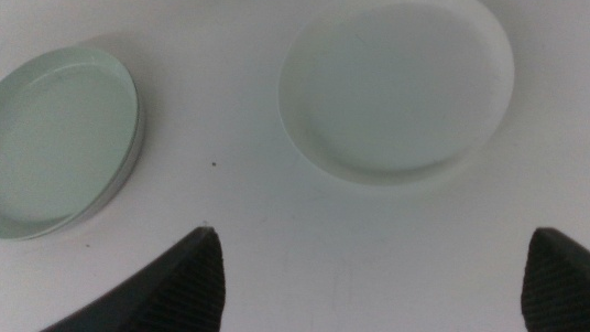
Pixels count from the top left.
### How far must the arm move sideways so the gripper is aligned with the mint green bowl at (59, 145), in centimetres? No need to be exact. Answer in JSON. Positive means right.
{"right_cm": -27}

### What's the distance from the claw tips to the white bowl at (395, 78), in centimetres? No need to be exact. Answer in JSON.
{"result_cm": 30}

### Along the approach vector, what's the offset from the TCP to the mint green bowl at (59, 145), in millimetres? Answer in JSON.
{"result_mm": 325}

